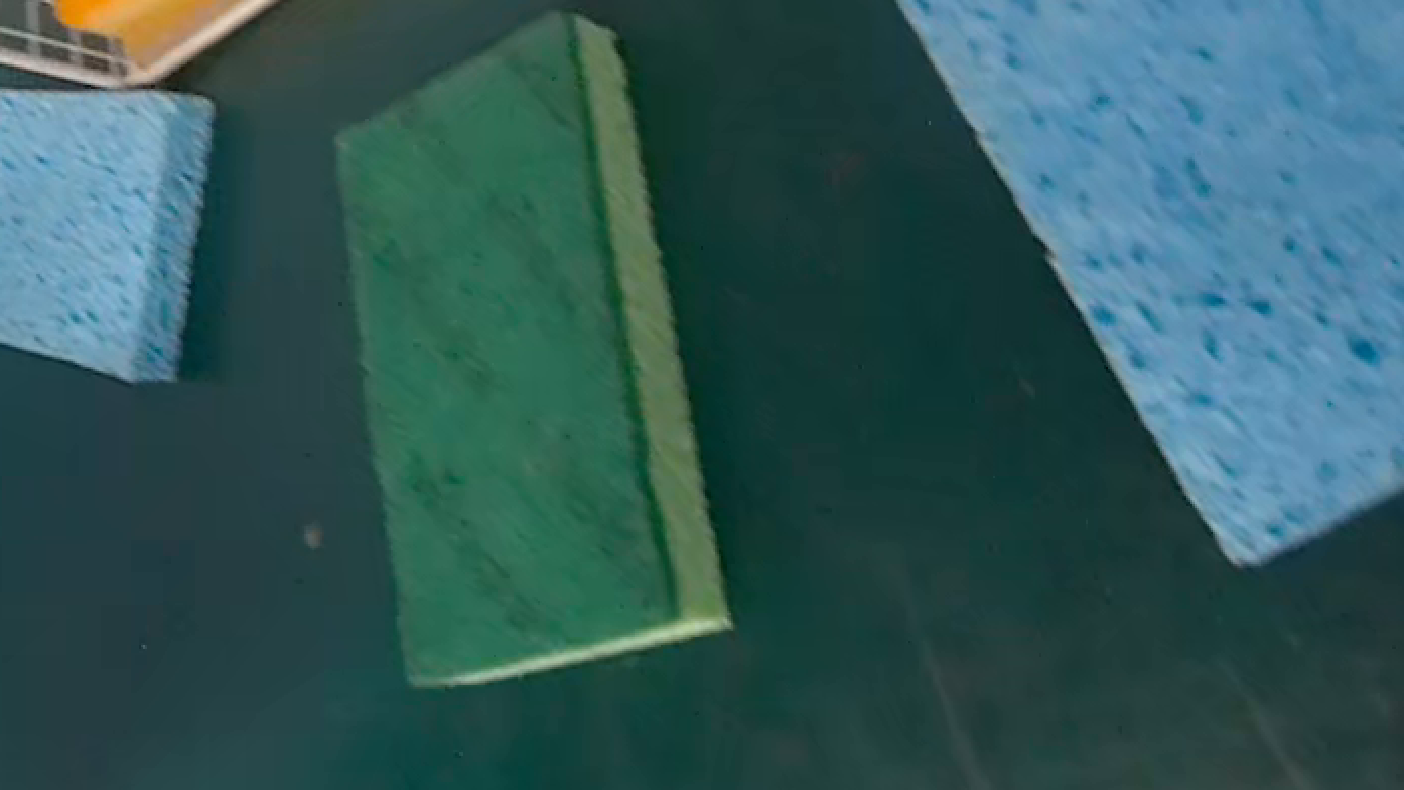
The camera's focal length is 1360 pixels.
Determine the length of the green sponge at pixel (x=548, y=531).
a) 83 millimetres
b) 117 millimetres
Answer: b)
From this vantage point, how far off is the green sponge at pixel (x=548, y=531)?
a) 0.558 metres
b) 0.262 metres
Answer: b)
